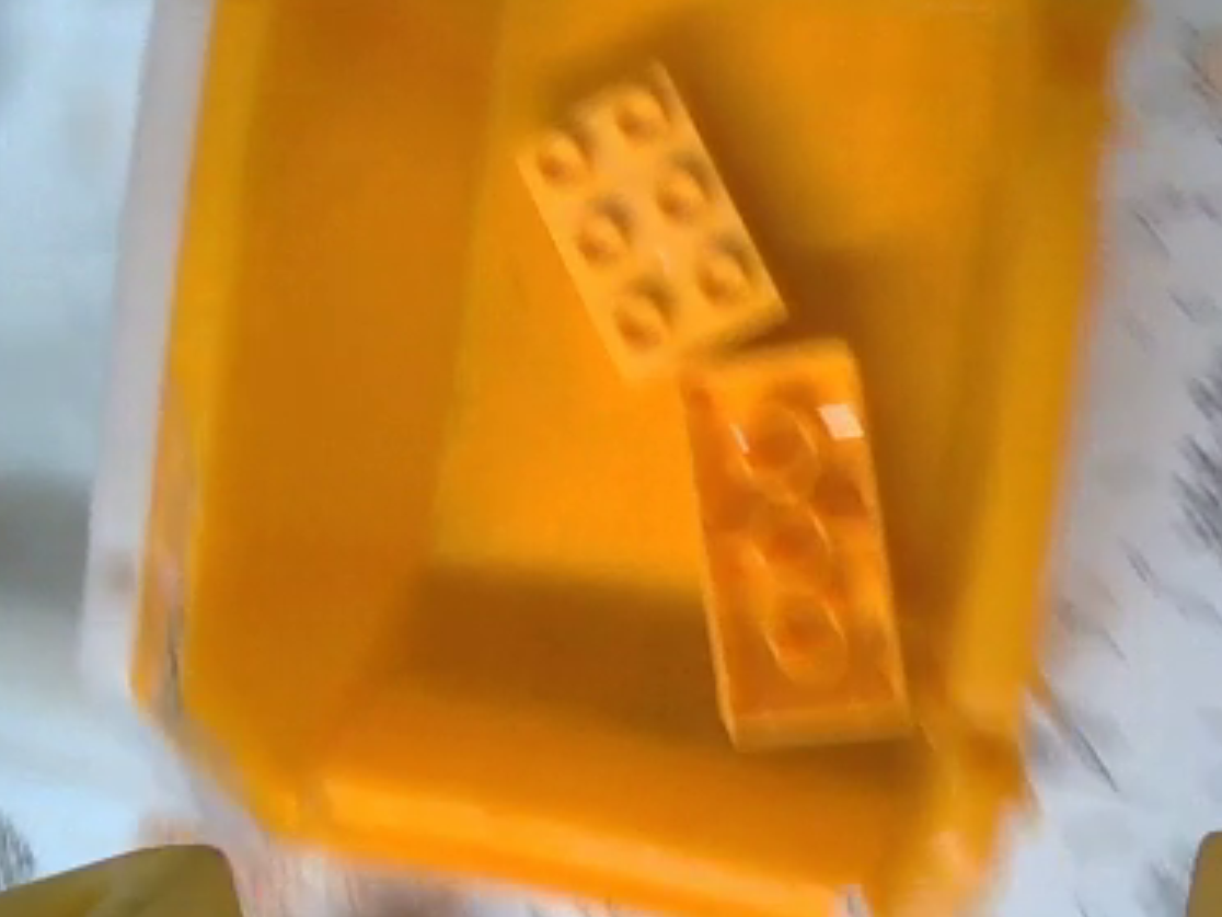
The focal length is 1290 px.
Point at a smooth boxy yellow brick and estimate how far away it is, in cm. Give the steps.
Pixel: (629, 188)
Opposite edges: (583, 101), (706, 348)
Span in the image = sqrt((706 - 583)**2 + (348 - 101)**2) = 276 px
Physical span ~ 4.7 cm
Depth = focal length * physical span / span in the image = 1290 * 4.7 / 276 = 22.0 cm
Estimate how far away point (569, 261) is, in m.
0.223
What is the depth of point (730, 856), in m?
0.205
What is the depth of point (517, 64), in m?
0.249
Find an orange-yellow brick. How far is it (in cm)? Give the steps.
Pixel: (780, 458)
Opposite edges: (762, 353), (819, 740)
Span in the image = sqrt((819 - 762)**2 + (740 - 353)**2) = 391 px
Physical span ~ 6.7 cm
Depth = focal length * physical span / span in the image = 1290 * 6.7 / 391 = 22.1 cm
